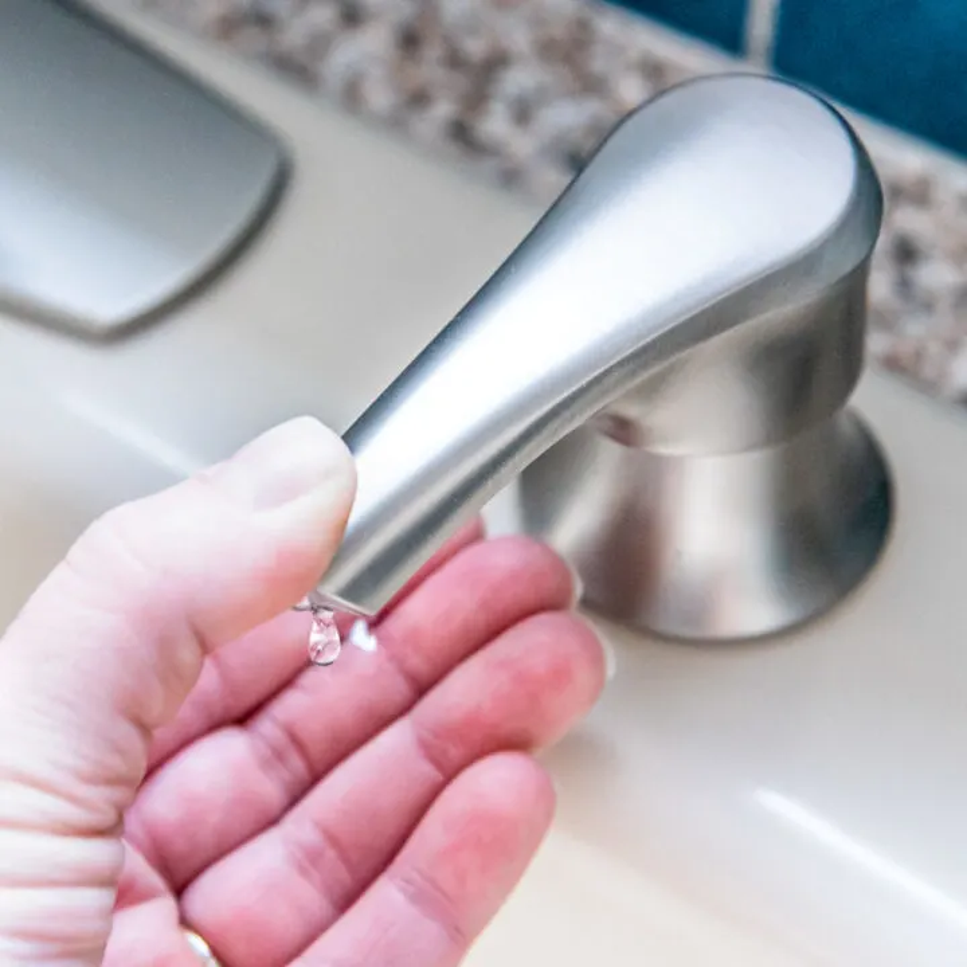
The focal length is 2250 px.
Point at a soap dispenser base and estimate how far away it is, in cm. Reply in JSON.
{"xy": [713, 529], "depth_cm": 34.8}
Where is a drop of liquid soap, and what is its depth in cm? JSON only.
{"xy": [324, 638], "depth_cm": 32.0}
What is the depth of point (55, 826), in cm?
31.2
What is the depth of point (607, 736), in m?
0.361
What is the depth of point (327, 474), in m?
0.294
